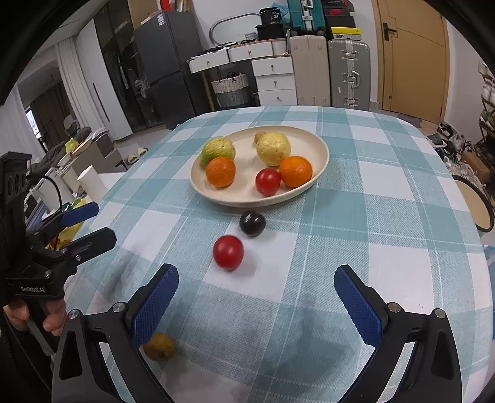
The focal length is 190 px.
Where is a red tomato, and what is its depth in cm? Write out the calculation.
Position in the image: (269, 179)
Edges: (260, 193), (274, 170)
Size in pixels = √((274 − 260)² + (193 − 170)²) = 27 px
Physical size ≈ 3.1 cm
Depth = focal length × physical size / size in pixels = 190 × 3.1 / 27 = 21.8 cm
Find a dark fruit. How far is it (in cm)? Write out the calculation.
Position in the image: (253, 223)
Edges: (240, 218), (263, 229)
Size in pixels = √((263 − 240)² + (229 − 218)²) = 25 px
Physical size ≈ 2.5 cm
Depth = focal length × physical size / size in pixels = 190 × 2.5 / 25 = 19.0 cm
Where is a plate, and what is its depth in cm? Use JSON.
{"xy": [241, 193], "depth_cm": 23.6}
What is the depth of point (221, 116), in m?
0.489
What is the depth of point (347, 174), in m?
0.233
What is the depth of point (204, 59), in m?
1.238
